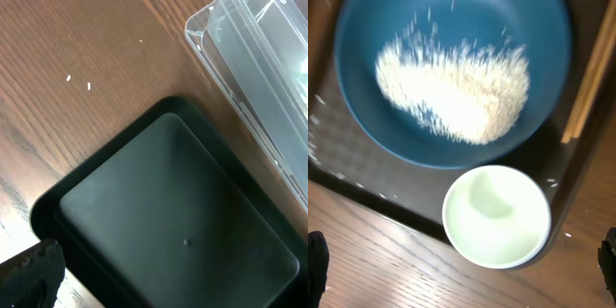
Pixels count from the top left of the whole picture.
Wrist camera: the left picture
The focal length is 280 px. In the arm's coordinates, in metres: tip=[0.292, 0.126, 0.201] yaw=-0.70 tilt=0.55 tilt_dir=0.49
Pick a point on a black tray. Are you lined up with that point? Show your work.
Black tray: pixel (168, 197)
Spot straight below the gripper: (142, 196)
Error right in the image ≈ 0.027 m
Error up in the image ≈ -0.001 m
Image right, in the arm's axes = (cos(yaw), sin(yaw)) = (cos(-0.70), sin(-0.70)) = (0.765, -0.644)
Image up, in the arm's axes = (-sin(yaw), cos(yaw)) = (0.644, 0.765)
Move = error right × image right + error up × image up = 0.027 × (0.765, -0.644) + (-0.001) × (0.644, 0.765) = (0.020, -0.018) m
Goal = tip + move = (0.292, 0.126) + (0.020, -0.018) = (0.312, 0.108) m
Length of the move = √(0.020² + (-0.018)²) = 0.027 m
Lined up (within 0.02 m)? 0.027 ≥ 0.02, so no
